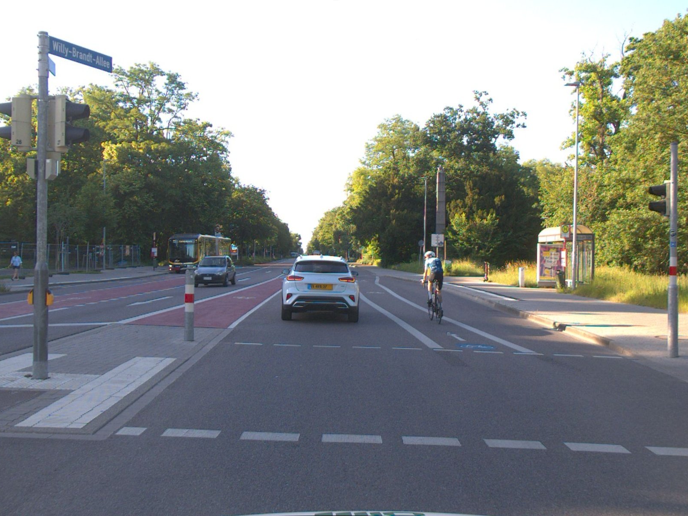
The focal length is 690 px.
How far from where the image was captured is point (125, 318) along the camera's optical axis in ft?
50.9

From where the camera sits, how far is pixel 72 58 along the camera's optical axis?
27.6 ft

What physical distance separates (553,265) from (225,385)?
30.3 meters

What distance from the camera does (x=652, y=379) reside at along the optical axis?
930 centimetres

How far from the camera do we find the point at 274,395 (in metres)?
7.64

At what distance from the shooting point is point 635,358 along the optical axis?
456 inches

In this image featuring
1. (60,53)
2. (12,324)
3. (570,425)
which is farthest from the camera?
(12,324)

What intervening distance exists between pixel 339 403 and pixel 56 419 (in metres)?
2.78

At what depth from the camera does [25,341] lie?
11.7 meters

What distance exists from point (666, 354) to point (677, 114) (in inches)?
1307

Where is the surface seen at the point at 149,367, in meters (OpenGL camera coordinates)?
(-2.59, -1.39, -9.22)

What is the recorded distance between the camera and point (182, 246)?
58405mm

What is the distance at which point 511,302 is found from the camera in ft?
77.0

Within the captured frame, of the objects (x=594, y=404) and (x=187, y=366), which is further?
(x=187, y=366)

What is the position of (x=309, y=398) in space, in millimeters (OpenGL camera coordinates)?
(-369, -1450, -7509)

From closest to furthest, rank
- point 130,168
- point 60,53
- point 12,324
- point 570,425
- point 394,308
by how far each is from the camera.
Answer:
1. point 570,425
2. point 60,53
3. point 12,324
4. point 394,308
5. point 130,168

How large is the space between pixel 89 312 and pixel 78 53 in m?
10.8

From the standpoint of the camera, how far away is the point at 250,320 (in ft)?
51.6

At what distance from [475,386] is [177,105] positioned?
7374cm

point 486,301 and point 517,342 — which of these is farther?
point 486,301

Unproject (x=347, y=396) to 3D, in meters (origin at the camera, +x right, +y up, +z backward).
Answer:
(0.04, -1.46, -7.67)

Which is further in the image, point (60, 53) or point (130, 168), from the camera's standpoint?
point (130, 168)

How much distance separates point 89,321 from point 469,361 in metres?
8.63
